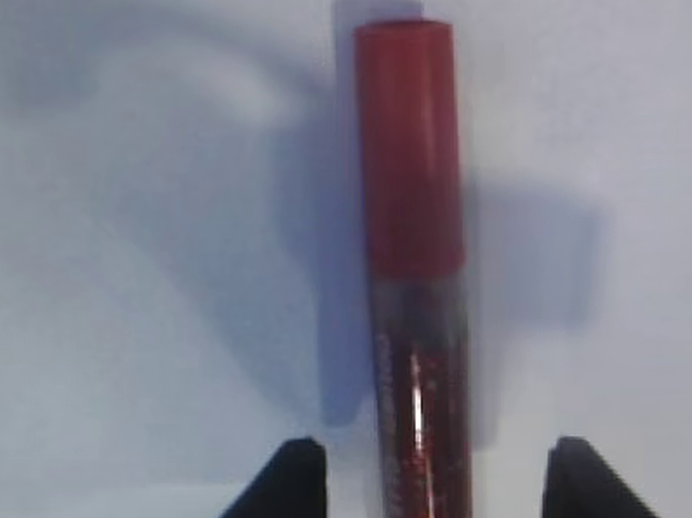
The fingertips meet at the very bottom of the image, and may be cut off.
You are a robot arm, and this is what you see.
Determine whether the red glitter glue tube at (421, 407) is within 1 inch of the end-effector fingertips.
Yes.

